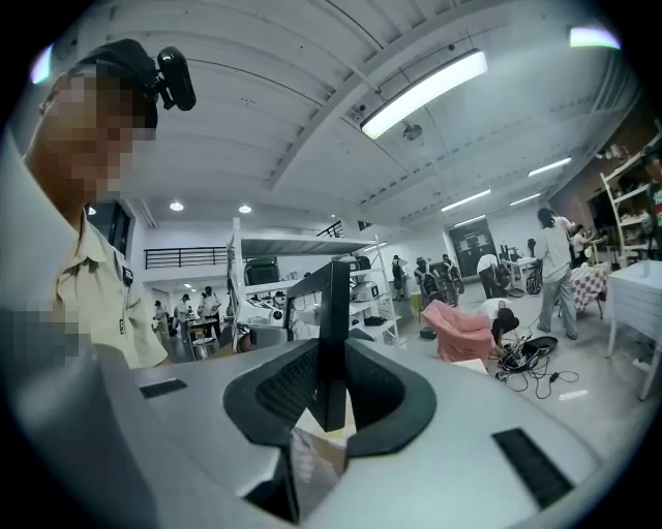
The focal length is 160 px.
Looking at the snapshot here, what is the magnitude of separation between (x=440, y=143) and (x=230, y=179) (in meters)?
2.907

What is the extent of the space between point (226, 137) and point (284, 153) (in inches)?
26.63

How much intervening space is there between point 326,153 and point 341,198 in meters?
1.190

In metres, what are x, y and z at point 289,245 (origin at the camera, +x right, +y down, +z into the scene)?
(-0.446, -0.238, 1.602)

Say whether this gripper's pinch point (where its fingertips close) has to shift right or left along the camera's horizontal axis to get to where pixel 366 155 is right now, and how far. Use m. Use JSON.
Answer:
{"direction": "right", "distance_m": 0.487}

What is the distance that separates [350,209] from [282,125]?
2023mm

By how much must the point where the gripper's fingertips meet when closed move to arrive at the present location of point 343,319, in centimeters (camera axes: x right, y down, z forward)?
(1.6, -1.3, 0.9)

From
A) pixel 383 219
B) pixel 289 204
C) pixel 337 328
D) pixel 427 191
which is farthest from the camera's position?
pixel 383 219

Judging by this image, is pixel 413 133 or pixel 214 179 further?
pixel 214 179

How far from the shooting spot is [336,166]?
1.985m

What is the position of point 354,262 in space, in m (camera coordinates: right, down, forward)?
(0.317, -0.070, 2.151)

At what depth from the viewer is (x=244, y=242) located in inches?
48.39

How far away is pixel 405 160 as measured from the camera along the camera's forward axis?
6.502 ft

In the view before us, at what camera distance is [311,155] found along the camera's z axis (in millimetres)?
1694

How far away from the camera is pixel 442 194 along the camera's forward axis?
10.097ft

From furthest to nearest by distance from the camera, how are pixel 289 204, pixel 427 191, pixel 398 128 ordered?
pixel 427 191
pixel 289 204
pixel 398 128

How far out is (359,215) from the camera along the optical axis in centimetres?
316.5

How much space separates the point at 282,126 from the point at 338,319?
187.4cm

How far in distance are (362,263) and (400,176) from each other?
171.9cm

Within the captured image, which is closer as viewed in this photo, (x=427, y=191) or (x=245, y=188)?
(x=245, y=188)

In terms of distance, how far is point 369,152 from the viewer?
1.782m

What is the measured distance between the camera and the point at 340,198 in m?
2.858

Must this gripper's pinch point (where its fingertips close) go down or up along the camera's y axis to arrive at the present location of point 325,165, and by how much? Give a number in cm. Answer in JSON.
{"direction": "up", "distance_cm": 146.3}

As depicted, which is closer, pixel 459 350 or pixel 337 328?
pixel 337 328

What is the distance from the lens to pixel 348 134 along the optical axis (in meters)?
1.463

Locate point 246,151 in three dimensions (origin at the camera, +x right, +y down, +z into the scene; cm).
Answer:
(-93.7, -129.3, 136.6)

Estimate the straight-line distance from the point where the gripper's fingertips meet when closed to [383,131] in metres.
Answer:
1.671
